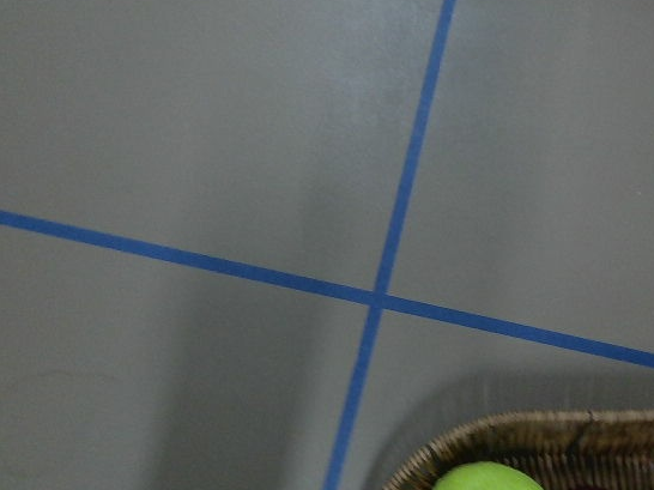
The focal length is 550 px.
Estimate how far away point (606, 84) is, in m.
0.391
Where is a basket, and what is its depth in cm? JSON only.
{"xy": [652, 454], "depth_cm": 33.0}
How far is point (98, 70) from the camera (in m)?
0.377
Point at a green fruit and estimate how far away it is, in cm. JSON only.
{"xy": [482, 481], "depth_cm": 29.5}
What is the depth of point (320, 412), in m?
0.349
